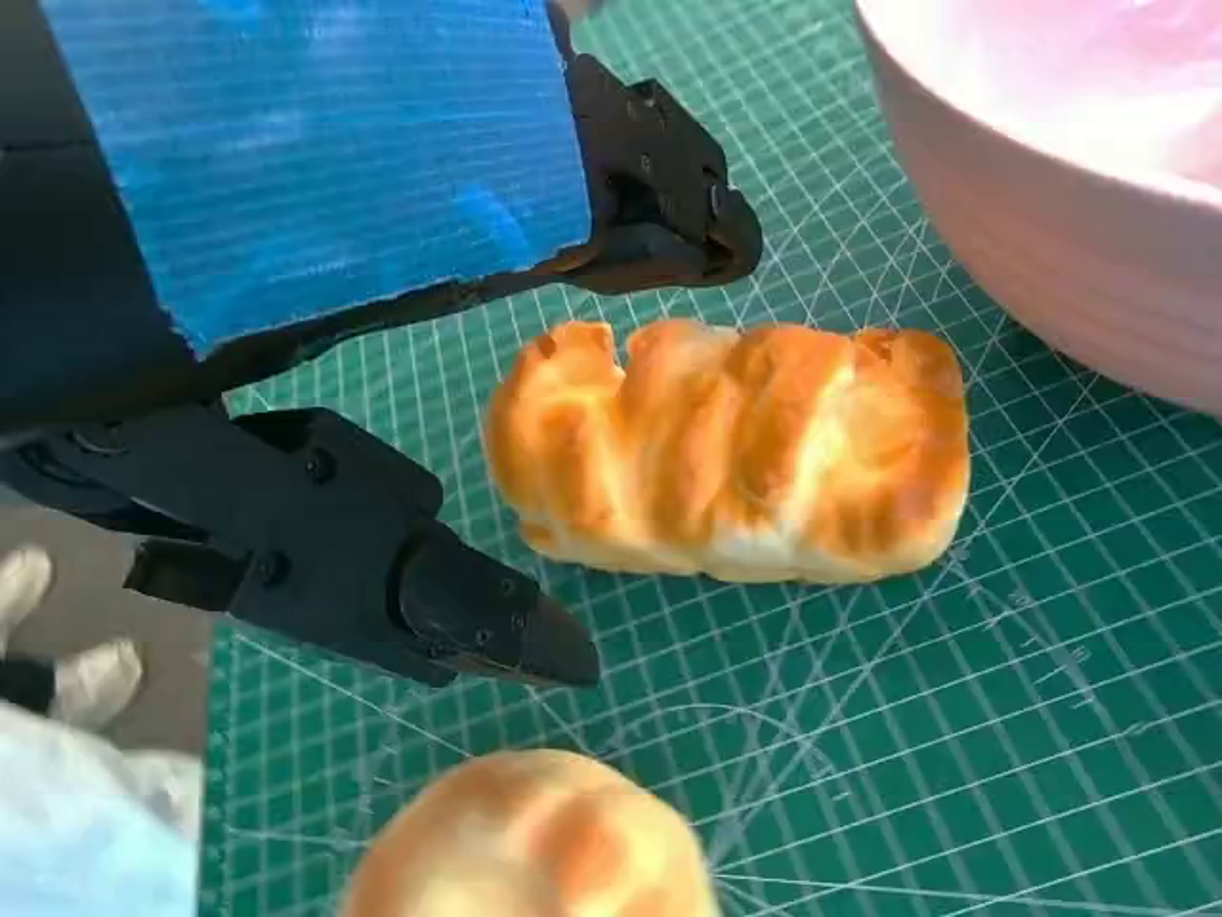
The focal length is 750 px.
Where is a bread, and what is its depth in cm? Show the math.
Position in the image: (774, 453)
Endpoints: (485, 439), (969, 463)
Span in the image = √((969 - 485)² + (463 - 439)²) = 485 px
True span ≈ 10.7 cm
Distance = focal length × true span / span in the image = 750 × 10.7 / 485 = 16.5 cm
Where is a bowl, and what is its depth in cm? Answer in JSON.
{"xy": [1033, 148], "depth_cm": 10.7}
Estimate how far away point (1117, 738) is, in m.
0.147
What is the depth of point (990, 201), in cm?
12.6
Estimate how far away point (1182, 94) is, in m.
0.215
